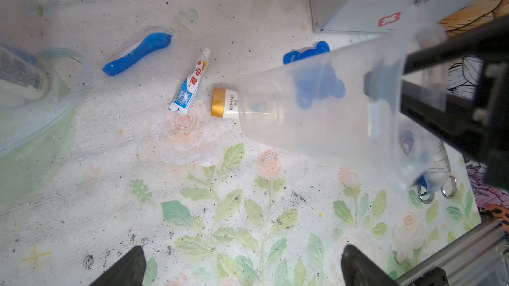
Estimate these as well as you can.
Operator: For the tiny toothpaste tube at (185, 95), what's the left/right correction for the gripper? (Unit: m) Tell me briefly.
Robot: Probably 0.092 m to the left.
Operator: Compute the lateral displacement of the gold cap at (219, 93) from the center of the fingertips. (Unit: m) Tell me briefly.
Robot: Probably 0.040 m to the left.
Operator: Tool tip moves 0.1 m along its heading. Still short of the tiny toothpaste tube at (185, 95) afterwards?
Robot: Yep
Operator: If the hand keeps moving straight where it points, how far until the fingertips are level with the gold cap at (219, 93)? (Unit: m) Tell me briefly.
Robot: 0.245 m forward.
Operator: For the tiny toothpaste tube at (185, 95), give the up-or-down offset from the gripper's boresight in the wrist image. (Unit: m) Answer in a sentence.
Robot: Nudge it 0.013 m up.
